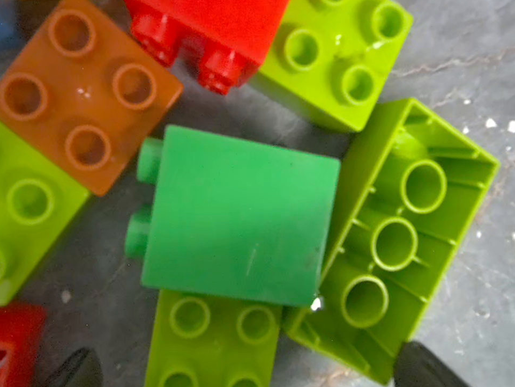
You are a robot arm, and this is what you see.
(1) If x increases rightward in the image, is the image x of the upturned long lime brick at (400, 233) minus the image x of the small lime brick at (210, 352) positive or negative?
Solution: Positive
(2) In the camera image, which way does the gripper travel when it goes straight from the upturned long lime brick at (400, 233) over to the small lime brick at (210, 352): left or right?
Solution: Left
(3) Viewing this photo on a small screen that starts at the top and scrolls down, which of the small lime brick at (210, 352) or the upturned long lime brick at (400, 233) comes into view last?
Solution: The small lime brick
